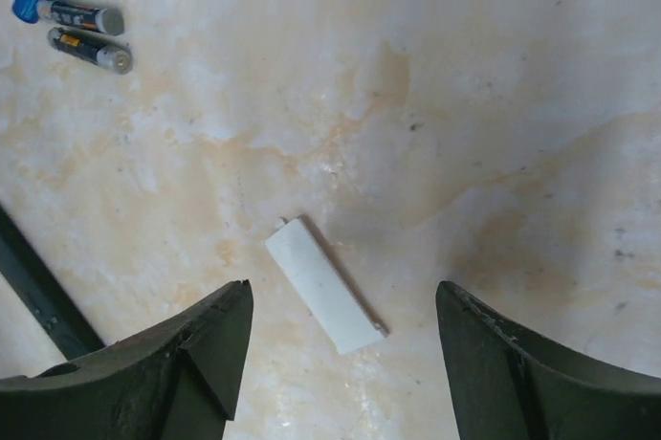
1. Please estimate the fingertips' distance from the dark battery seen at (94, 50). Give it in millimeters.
147
